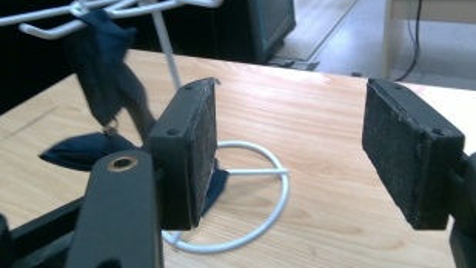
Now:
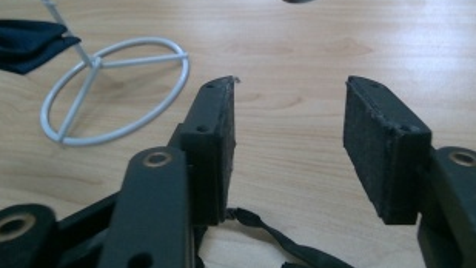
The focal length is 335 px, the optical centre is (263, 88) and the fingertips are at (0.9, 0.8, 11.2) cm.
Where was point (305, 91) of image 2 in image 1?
[406, 235]
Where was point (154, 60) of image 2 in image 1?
[256, 173]
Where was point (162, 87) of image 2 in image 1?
[264, 200]
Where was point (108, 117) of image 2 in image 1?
[214, 224]
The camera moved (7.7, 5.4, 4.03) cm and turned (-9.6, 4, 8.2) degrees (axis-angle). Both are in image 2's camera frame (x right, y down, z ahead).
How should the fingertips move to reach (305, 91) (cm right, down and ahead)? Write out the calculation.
Same point in image 1: (406, 235)
Lens distortion: small
Corrected for the turn = (406, 235) rotated by (9.6, -4, -8.2) degrees = (387, 151)
Shift in x = 387 − 305 = 82 px
Pixels from centre = 387 − 263 = 124 px
Depth = (focal length × move right − pixels from centre × move ahead) ÷ shift = (335 × 7.7 − 124 × 4.03) ÷ 82 = (2579.5 − 499.72) ÷ 82 = 2079.78 ÷ 82 = 25.4 cm
Right of the camera = (x − centre x) × depth ÷ focal length = (305 − 263) × 25.4 ÷ 335 = 3.2 cm
Down from the camera = (y − centre y) × depth ÷ focal length = (91 − 88) × 25.4 ÷ 335 = 0.2 cm
From the fingertips = (right, down, depth) − fingertips = (3.2, 0.2, 25.4) − (0.9, 0.8, 11.2) = (2.3, -0.6, 14.2) cm
If I closed now, would that point be between the fingertips? no
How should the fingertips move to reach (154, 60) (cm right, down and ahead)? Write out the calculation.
Same point in image 1: (256, 173)
Lens distortion: small
Corrected for the turn = (256, 173) rotated by (9.6, -4, -8.2) degrees = (241, 117)
Shift in x = 241 − 154 = 87 px
Pixels from centre = 241 − 263 = -22 px
Depth = (focal length × move right − pixels from centre × move ahead) ÷ shift = (335 × 7.7 − (-22) × 4.03) ÷ 87 = (2579.5 − (-88.66)) ÷ 87 = 2668.16 ÷ 87 = 30.7 cm
Right of the camera = (x − centre x) × depth ÷ focal length = (154 − 263) × 30.7 ÷ 335 = -10.0 cm
Down from the camera = (y − centre y) × depth ÷ focal length = (60 − 88) × 30.7 ÷ 335 = -2.6 cm
From the fingertips = (right, down, depth) − fingertips = (-10.0, -2.6, 30.7) − (0.9, 0.8, 11.2) = (-10.9, -3.4, 19.5) cm
If I closed now, would that point be between the fingertips? no
